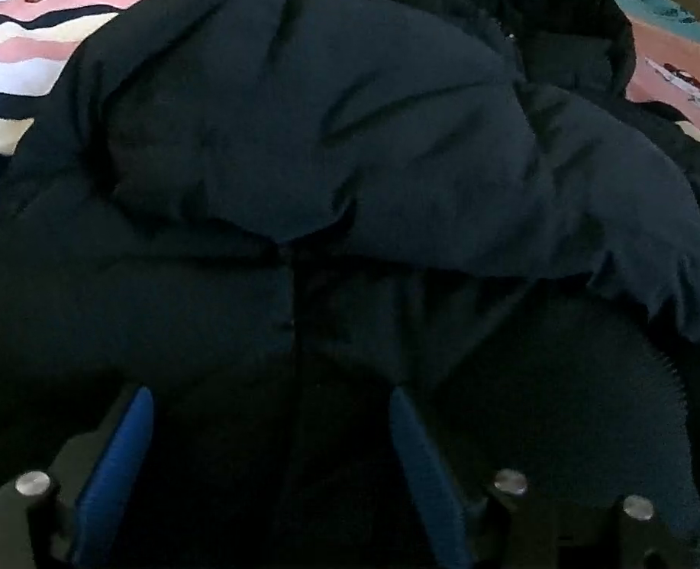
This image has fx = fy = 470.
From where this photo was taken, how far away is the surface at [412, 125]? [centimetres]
Approx. 14.7 centimetres

